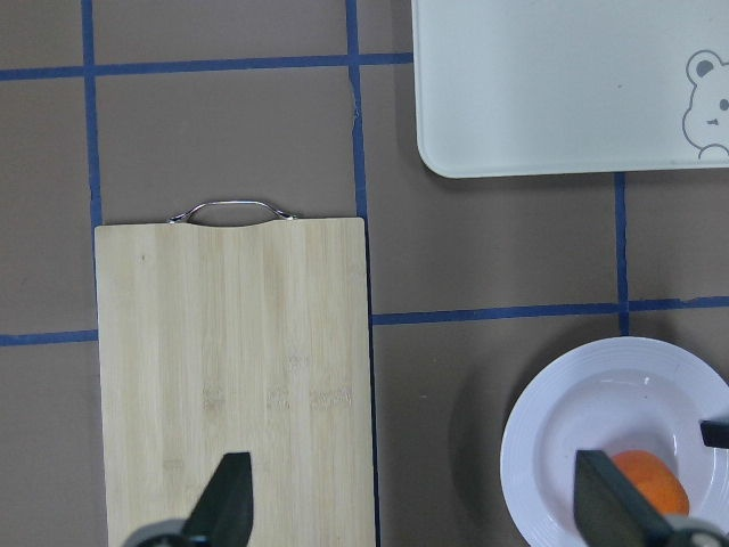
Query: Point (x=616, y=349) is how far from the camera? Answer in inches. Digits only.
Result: 18.2
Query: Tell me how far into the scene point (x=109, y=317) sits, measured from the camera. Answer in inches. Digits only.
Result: 18.4
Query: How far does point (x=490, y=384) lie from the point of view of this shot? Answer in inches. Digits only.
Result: 19.4
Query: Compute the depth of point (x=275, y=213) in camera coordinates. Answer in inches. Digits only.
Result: 18.9
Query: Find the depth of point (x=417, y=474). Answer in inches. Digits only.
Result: 19.4
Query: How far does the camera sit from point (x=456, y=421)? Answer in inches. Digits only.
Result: 19.4
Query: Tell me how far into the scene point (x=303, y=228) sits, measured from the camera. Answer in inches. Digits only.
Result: 18.5
